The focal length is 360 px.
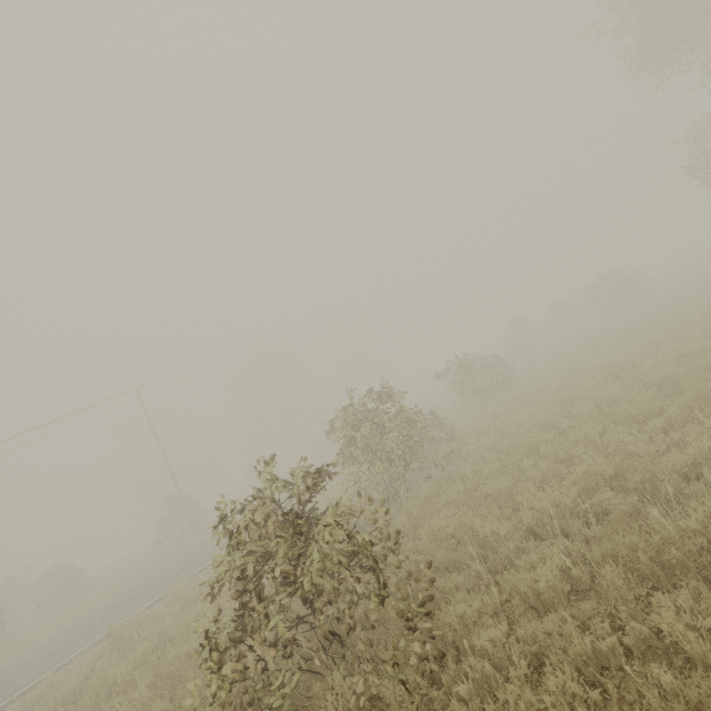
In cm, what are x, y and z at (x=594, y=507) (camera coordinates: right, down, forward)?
(365, 231, 543)

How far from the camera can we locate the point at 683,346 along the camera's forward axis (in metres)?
10.8

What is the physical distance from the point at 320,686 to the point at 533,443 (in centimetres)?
681

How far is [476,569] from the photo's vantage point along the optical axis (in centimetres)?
537

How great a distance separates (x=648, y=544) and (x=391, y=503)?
8.35m

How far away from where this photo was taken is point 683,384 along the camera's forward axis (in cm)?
767

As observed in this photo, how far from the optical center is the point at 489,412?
1603cm

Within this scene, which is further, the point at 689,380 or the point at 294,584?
the point at 689,380

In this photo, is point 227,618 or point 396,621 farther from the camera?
point 396,621

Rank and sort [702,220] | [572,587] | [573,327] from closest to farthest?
[572,587]
[573,327]
[702,220]

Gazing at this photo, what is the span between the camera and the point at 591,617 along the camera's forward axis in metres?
4.01

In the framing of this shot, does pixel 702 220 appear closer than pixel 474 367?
No

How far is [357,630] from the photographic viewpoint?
419 centimetres

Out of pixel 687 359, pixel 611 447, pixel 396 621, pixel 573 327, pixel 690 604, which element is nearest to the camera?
pixel 690 604

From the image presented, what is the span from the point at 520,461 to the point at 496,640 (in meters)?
5.28

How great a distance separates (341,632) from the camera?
5.45 metres

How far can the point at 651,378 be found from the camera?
8.73 m

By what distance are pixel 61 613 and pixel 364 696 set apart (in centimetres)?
2678
